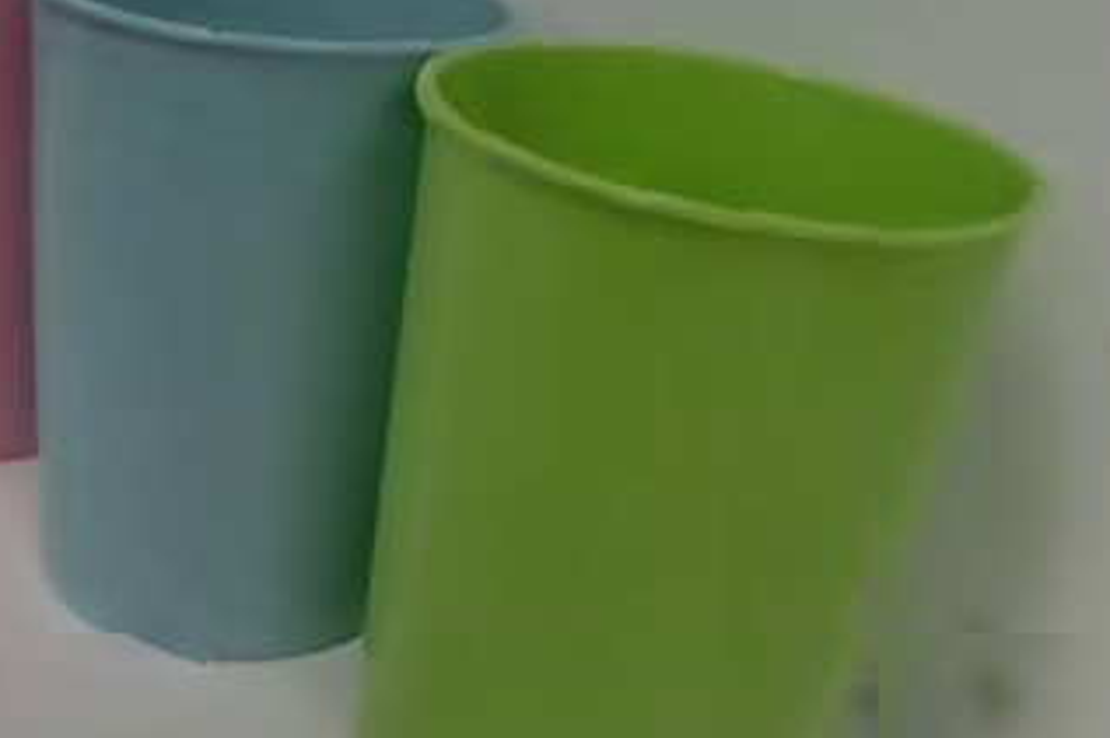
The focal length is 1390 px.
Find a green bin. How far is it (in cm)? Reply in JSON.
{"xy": [656, 421], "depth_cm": 32.5}
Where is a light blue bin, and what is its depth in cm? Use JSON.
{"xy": [225, 194], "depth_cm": 40.6}
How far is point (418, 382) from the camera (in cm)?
37.5
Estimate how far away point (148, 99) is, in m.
0.40
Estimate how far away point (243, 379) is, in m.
0.44
